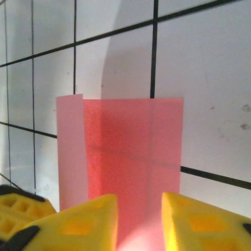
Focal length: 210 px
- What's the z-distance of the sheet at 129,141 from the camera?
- ~0.166 m
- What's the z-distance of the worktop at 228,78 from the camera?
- ~0.112 m
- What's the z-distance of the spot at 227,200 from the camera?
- ~0.116 m
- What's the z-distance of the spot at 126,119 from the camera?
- ~0.167 m
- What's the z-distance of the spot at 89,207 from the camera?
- ~0.076 m
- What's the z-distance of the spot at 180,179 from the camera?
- ~0.136 m
